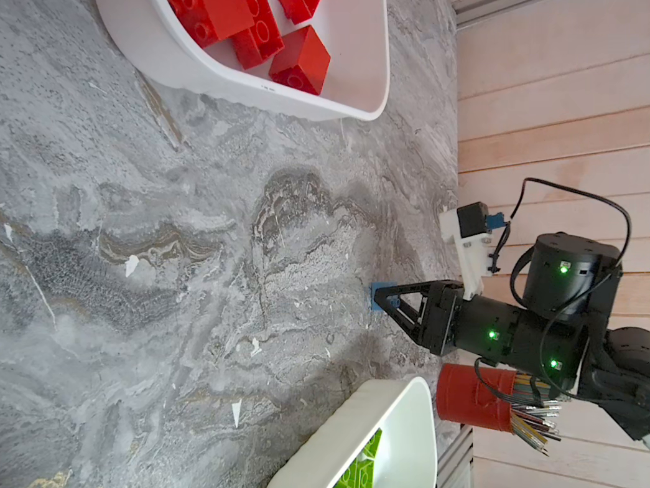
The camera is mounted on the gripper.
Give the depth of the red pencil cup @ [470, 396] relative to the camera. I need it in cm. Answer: About 62.7 cm from the camera.
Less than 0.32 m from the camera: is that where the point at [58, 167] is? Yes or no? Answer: yes
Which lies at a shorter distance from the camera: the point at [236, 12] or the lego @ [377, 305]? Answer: The point at [236, 12], I think.
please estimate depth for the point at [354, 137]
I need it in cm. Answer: The point at [354, 137] sits about 47.3 cm away.
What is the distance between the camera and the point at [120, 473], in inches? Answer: The point at [120, 473] sits about 9.4 in away.
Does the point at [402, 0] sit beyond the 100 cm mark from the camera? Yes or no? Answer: no
